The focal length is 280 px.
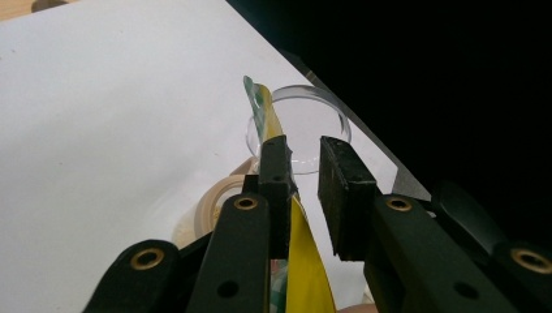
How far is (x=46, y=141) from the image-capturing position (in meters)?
0.26

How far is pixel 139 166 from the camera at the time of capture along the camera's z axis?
0.946 ft

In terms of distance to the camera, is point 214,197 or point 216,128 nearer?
point 214,197

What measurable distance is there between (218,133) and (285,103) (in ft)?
0.58

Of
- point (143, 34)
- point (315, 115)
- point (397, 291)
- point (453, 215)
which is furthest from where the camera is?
point (453, 215)

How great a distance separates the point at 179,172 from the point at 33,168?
12.3 cm

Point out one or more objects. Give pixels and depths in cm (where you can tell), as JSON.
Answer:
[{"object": "table", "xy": [98, 98], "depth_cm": 29.6}, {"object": "clear plastic cup", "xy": [313, 120]}, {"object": "yellow snack bag", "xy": [303, 260]}]

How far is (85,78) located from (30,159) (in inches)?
3.99

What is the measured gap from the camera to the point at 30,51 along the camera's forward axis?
11.06 inches

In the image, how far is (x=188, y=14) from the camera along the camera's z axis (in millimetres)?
415

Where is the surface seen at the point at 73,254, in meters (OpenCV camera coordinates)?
(-0.166, 0.082, 0.231)

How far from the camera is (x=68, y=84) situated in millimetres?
286

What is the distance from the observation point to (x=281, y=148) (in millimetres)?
104

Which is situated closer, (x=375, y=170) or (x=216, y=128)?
(x=216, y=128)

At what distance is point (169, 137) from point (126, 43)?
0.13m

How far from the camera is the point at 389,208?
2.92 inches

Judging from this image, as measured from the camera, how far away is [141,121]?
0.31 m

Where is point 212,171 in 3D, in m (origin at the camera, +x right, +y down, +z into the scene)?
(-0.072, 0.018, 0.328)
